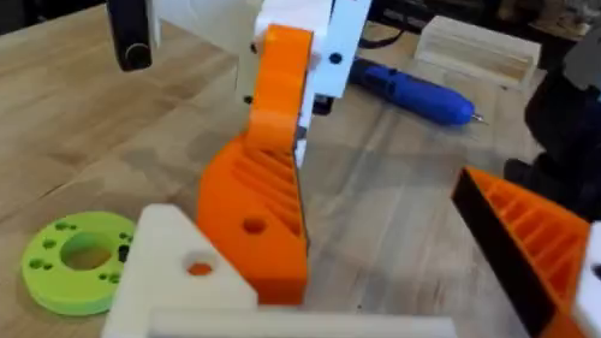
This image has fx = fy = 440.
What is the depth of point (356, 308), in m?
0.333
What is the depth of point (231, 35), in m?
0.292
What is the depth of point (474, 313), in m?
0.345
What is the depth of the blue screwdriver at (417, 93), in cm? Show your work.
Physical span ~ 4.2 cm
Opposite edges: (411, 110), (422, 80)
Apparent span = sqrt((422 - 411)**2 + (110 - 80)**2) = 32 px
Distance = focal length * physical span / apparent span = 440 * 4.2 / 32 = 57.8 cm
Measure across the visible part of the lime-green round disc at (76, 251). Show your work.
Physical span ~ 7.9 cm
Opposite edges: (56, 313), (89, 212)
Apparent span = sqrt((89 - 56)**2 + (313 - 212)**2) = 106 px
